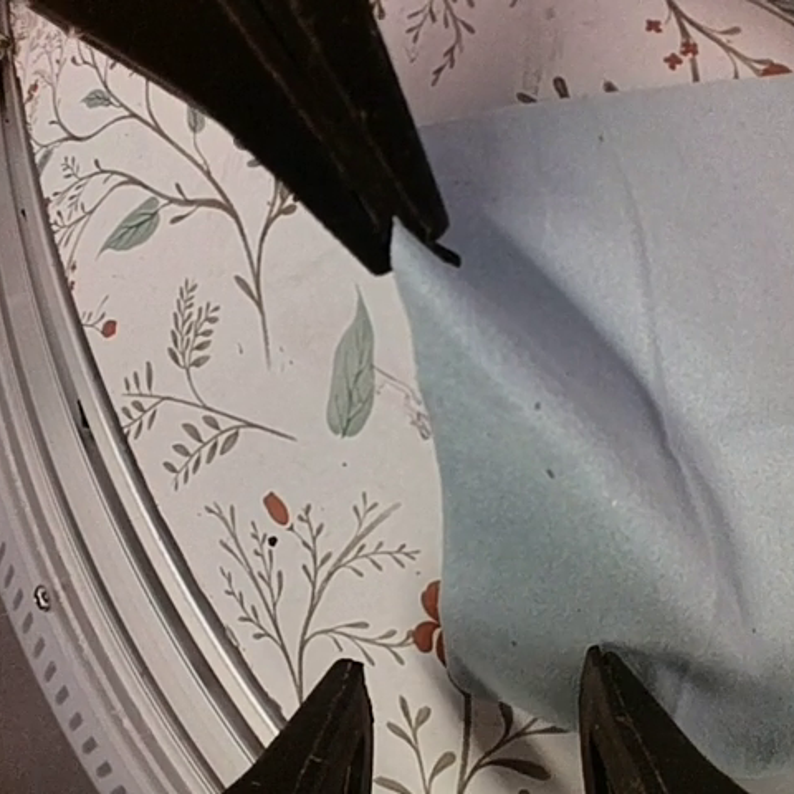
fingertips to the blue cloth at (713, 381), full move in tool frame pls
=> The arm brings its fingertips to the blue cloth at (713, 381) by translating the gripper 0.042m to the right, 0.049m up and 0.023m forward.
